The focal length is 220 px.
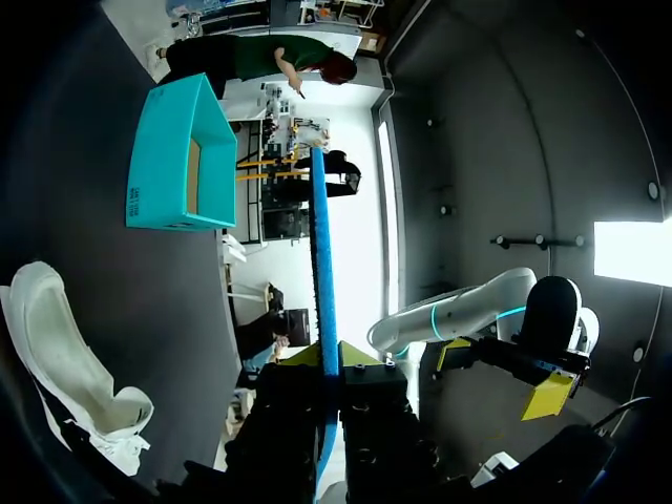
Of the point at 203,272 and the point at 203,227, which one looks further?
the point at 203,272

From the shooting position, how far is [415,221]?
10.134 feet

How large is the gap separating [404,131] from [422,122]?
0.438 meters

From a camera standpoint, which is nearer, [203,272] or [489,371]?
[203,272]

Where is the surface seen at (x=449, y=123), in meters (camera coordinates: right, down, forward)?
(1.678, -1.941, 2.459)

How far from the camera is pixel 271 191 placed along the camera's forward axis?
2551 mm

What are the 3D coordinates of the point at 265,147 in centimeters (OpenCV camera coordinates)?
(-90.3, -144.3, 256.2)

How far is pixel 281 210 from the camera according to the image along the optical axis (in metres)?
2.647

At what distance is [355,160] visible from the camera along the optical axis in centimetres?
325.0

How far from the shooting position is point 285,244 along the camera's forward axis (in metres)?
3.052

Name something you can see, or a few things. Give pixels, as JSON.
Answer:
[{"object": "insole", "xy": [320, 242]}]

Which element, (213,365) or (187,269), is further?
(213,365)

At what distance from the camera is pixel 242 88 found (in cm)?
212.9

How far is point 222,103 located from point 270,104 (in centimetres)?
73.5

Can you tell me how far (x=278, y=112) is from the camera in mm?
2690

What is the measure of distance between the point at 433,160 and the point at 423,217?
983mm

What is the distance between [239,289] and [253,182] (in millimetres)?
1544

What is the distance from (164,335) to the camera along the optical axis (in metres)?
0.365
